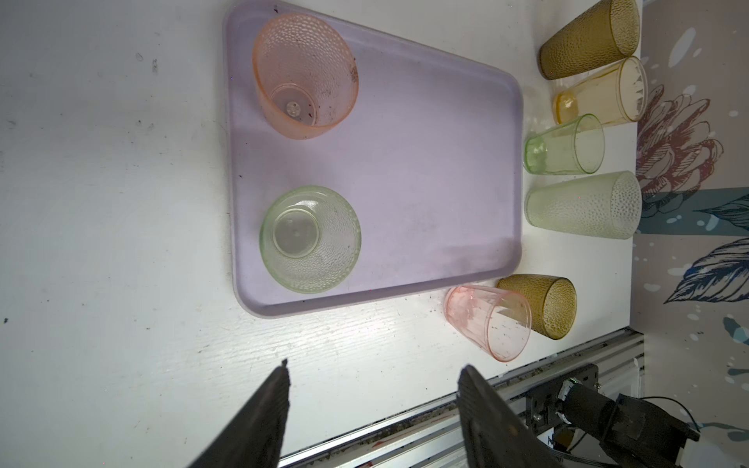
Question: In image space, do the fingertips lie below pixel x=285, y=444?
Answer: no

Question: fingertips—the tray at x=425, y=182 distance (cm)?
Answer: approximately 26.2 cm

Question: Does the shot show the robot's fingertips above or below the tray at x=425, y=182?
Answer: below

